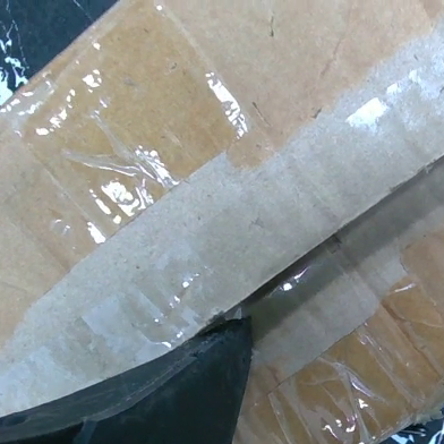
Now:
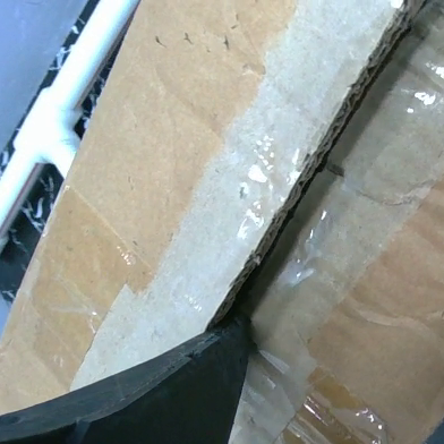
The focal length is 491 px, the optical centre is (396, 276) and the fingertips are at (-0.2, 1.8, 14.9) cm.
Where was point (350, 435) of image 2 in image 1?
[419, 351]
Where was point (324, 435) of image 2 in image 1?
[390, 348]
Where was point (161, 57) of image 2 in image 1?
out of view
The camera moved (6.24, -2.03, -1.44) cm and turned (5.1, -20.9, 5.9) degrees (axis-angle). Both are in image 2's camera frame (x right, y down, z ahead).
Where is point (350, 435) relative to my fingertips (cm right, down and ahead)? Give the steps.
In image 1: (419, 351)
Lens distortion: small
With the camera's turn undone = (419, 351) rotated by (-5.1, 20.9, -5.9) degrees = (624, 393)
Parallax in x = 624 − 350 = 274 px
Pixels from centre = 624 − 396 = 228 px
Depth = (focal length × move right − pixels from centre × move ahead) ÷ parallax = (491 × 6.24 − 228 × (-1.44)) ÷ 274 = (3063.84 − (-328.32)) ÷ 274 = 3392.16 ÷ 274 = 12.4 cm
Right of the camera = (x − centre x) × depth ÷ focal length = (350 − 396) × 12.4 ÷ 491 = -1.2 cm
Down from the camera = (y − centre y) × depth ÷ focal length = (435 − 276) × 12.4 ÷ 491 = 4.0 cm
Offset = (right, down, depth) − fingertips = (-1.2, 4.0, 12.4) − (-0.2, 1.8, 14.9) = (-1.0, 2.2, -2.5) cm
Between the fingers? maybe
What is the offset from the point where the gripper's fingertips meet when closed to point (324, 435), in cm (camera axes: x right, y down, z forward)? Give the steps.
In image 1: (390, 348)
Lens distortion: small
With the camera's turn undone = (390, 348) rotated by (-5.1, 20.9, -5.9) degrees = (589, 391)
Parallax in x = 589 − 324 = 265 px
Pixels from centre = 589 − 396 = 193 px
Depth = (focal length × move right − pixels from centre × move ahead) ÷ parallax = (491 × 6.24 − 193 × (-1.44)) ÷ 265 = (3063.84 − (-277.92)) ÷ 265 = 3341.76 ÷ 265 = 12.6 cm
Right of the camera = (x − centre x) × depth ÷ focal length = (324 − 396) × 12.6 ÷ 491 = -1.8 cm
Down from the camera = (y − centre y) × depth ÷ focal length = (435 − 276) × 12.6 ÷ 491 = 4.1 cm
Offset = (right, down, depth) − fingertips = (-1.8, 4.1, 12.6) − (-0.2, 1.8, 14.9) = (-1.6, 2.3, -2.3) cm
Between the fingers? maybe
